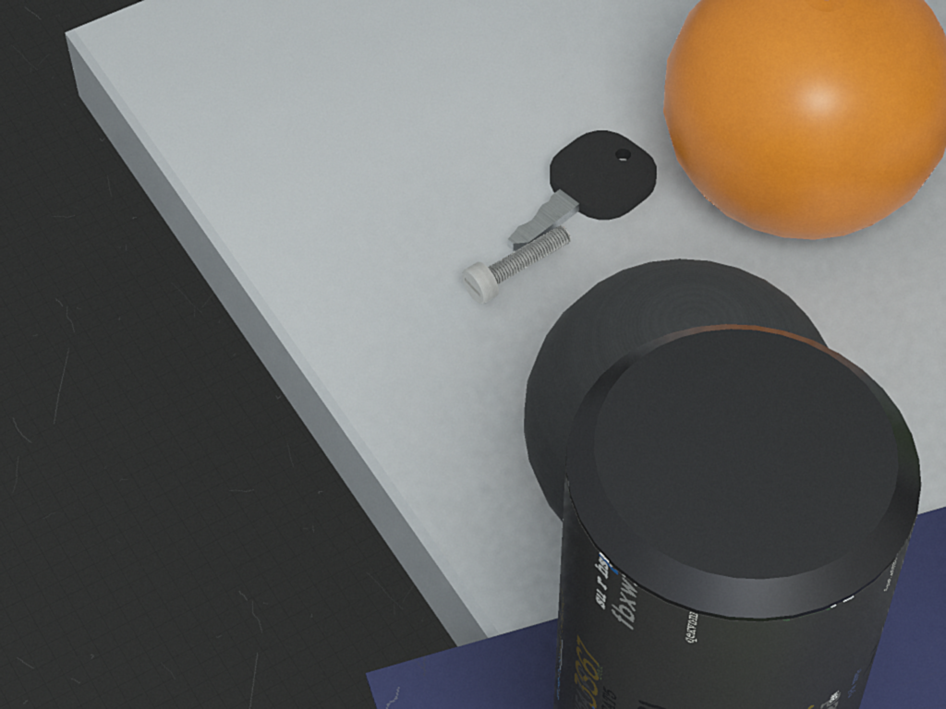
Query: From the camera's viewpoint, is the bolt located at 494,274 closer in than the spot at pixel 746,387? Format: JSON
Result: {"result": false}
Query: Does the spot at pixel 562,559 appear closer to the camera than the spot at pixel 568,165 in this picture? Format: JSON
Result: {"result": true}
Query: Is the spot at pixel 585,172 in front of the spot at pixel 759,429, as seen from the camera? Format: JSON
Result: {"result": false}
